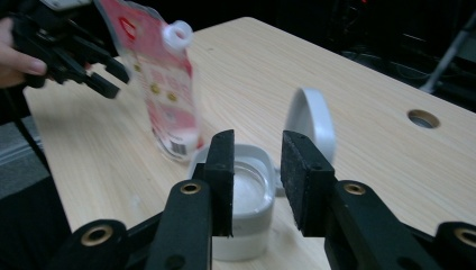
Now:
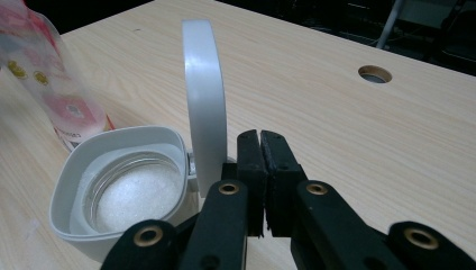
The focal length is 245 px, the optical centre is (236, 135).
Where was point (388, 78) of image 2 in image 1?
[436, 123]
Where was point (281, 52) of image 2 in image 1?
[336, 86]
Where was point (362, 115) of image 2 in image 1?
[405, 155]
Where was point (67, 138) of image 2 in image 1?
[171, 140]
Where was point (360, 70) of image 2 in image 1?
[410, 113]
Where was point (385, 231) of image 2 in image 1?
hidden
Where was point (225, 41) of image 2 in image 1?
[286, 69]
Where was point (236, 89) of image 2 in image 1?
hidden
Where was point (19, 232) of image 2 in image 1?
[126, 202]
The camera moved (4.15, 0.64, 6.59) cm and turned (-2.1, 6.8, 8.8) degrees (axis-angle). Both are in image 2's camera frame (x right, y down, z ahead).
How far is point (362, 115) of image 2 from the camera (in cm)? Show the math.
In image 1: (405, 155)
Lens distortion: small
Without the rotation = (405, 155) rotated by (2.1, -6.8, -8.8) degrees = (365, 123)
Disparity in y = 123 - 115 = 8 px, too small to triangulate
Depth by eye ~ 31.9 cm
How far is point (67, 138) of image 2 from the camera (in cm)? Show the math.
In image 1: (171, 140)
Lens distortion: small
Without the rotation = (171, 140) rotated by (2.1, -6.8, -8.8) degrees = (140, 144)
Disparity in x = 140 - 67 = 73 px
Pixels from centre = 140 - 236 = -96 px
Depth = (focal length * move right - pixels from centre * move ahead) / disparity = (245 * 4.15 - (-96) * 6.59) / 73 = (1016.75 - (-632.64)) / 73 = 1649.39 / 73 = 22.6 cm
